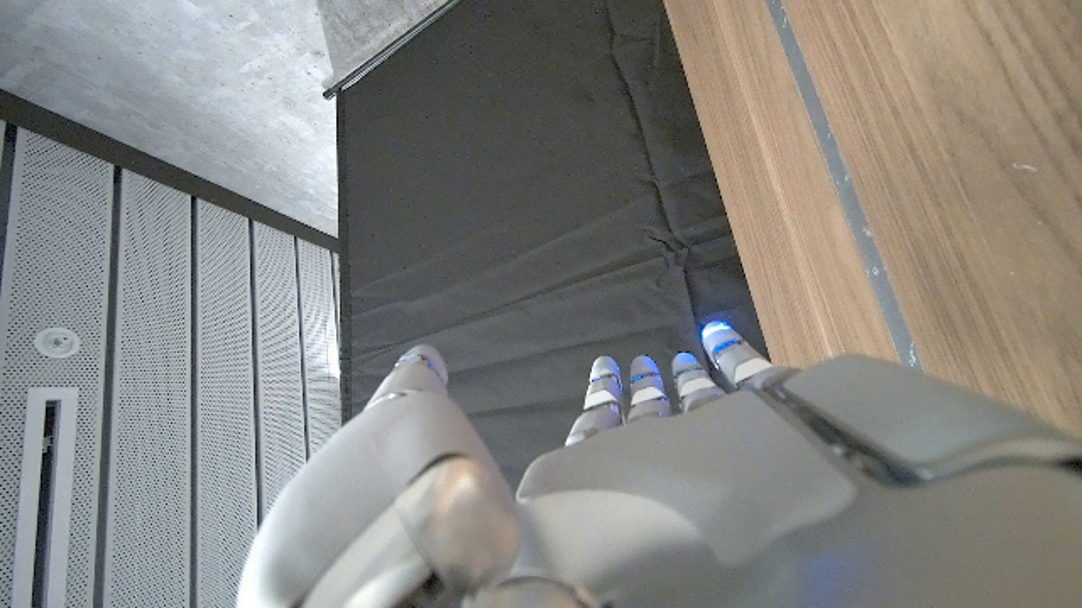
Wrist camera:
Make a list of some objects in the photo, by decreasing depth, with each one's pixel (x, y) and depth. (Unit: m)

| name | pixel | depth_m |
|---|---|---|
| white perforated panel | [320, 342] | 1.705 |
| white perforated panel | [279, 384] | 1.489 |
| white perforated panel | [225, 438] | 1.268 |
| white perforated panel | [147, 532] | 1.037 |
| black fabric screen | [530, 195] | 0.752 |
| brown wooden panel | [814, 299] | 0.316 |

